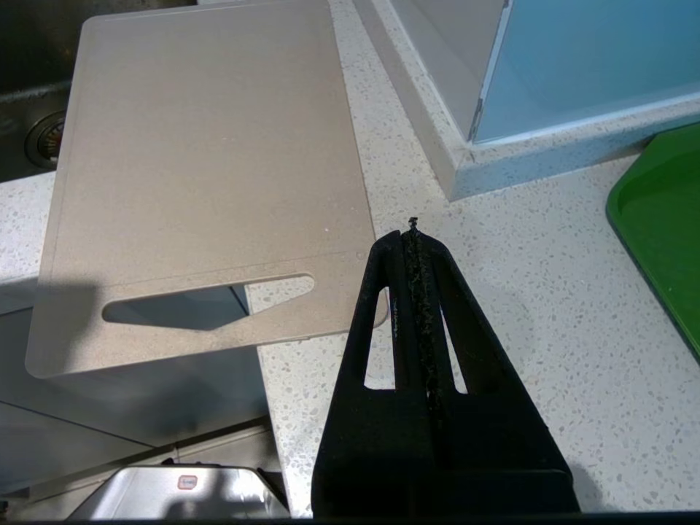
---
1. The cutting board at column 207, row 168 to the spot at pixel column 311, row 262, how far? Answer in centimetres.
Close to 12.4 centimetres.
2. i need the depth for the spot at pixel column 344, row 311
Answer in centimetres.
Around 32.1 centimetres.
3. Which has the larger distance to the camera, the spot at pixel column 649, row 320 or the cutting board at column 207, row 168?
The farther one is the cutting board at column 207, row 168.
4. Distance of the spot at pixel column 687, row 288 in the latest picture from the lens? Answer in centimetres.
I'd estimate 32.1 centimetres.
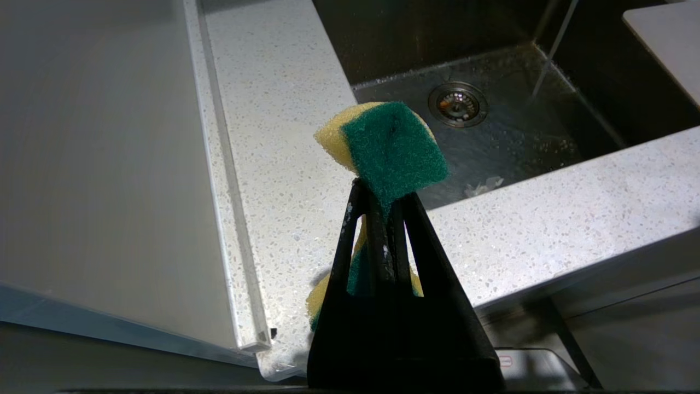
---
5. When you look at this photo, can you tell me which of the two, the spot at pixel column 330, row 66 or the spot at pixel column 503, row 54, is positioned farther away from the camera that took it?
My answer is the spot at pixel column 503, row 54.
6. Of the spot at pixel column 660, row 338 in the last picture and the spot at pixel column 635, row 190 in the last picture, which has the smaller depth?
The spot at pixel column 635, row 190 in the last picture.
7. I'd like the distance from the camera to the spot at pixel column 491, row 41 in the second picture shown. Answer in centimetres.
72.1 centimetres.
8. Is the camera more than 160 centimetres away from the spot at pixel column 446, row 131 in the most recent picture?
No.
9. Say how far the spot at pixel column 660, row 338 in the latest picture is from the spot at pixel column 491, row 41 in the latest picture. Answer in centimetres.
68.0 centimetres or so.
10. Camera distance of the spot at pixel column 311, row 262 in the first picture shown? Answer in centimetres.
Roughly 33.9 centimetres.
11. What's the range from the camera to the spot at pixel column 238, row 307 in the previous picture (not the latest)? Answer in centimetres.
About 35.0 centimetres.
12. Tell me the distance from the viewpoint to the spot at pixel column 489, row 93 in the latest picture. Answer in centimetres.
Close to 69.1 centimetres.
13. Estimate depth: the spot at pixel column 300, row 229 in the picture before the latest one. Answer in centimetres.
35.3 centimetres or so.
